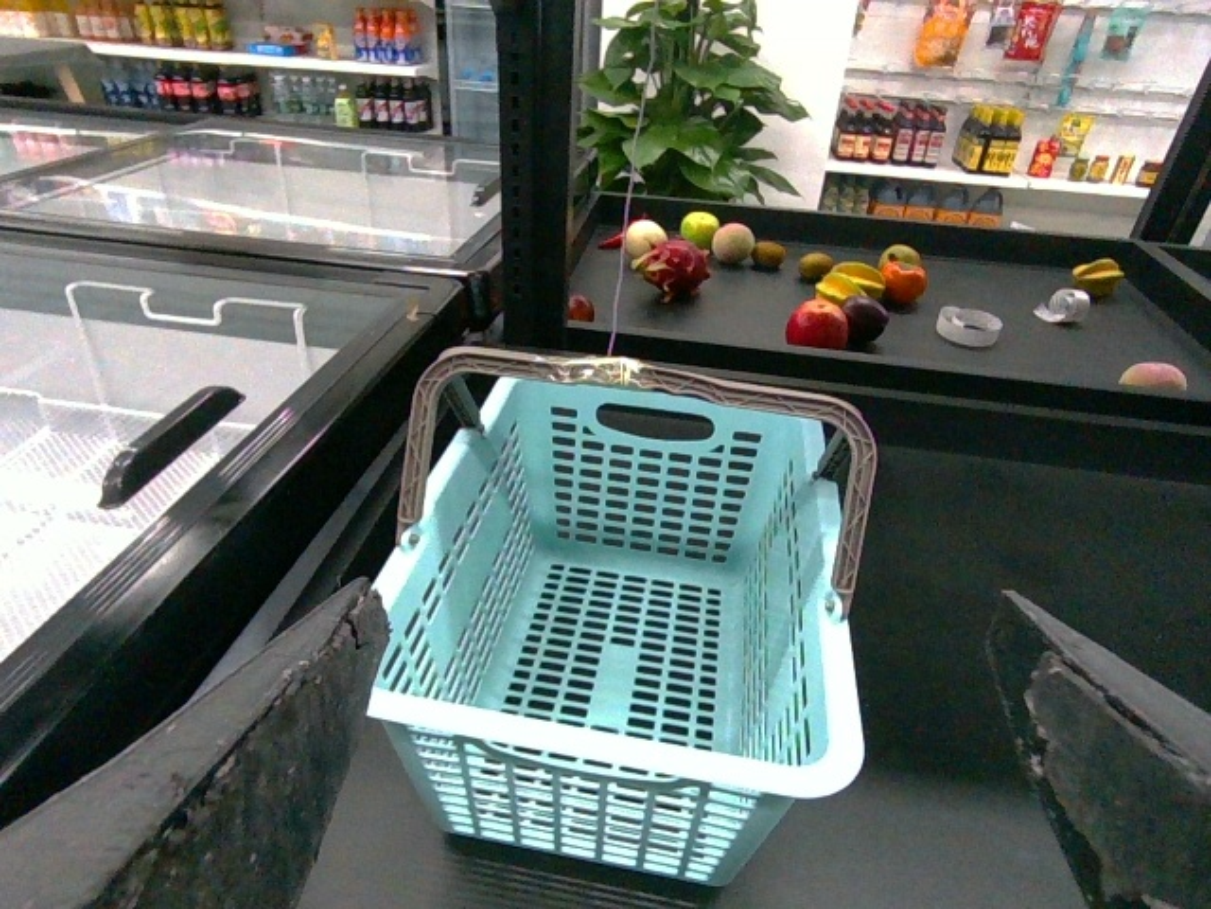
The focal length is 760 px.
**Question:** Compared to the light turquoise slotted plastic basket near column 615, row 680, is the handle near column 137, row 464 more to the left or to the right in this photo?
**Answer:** Left.

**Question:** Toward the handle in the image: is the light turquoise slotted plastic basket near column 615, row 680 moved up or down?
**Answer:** Up.

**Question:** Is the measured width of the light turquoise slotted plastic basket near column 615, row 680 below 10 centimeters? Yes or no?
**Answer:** No.

